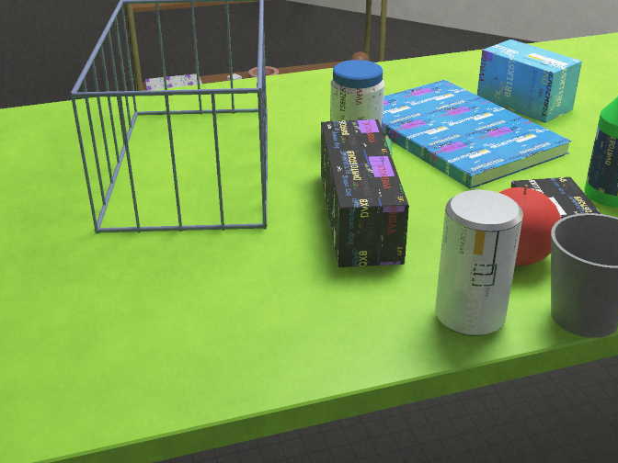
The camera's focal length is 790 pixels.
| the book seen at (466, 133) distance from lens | 104.8 cm |
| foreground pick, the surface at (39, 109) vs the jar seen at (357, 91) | The jar seen at (357, 91) |
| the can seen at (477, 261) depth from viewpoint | 68.4 cm |
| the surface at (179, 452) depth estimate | 64.8 cm |
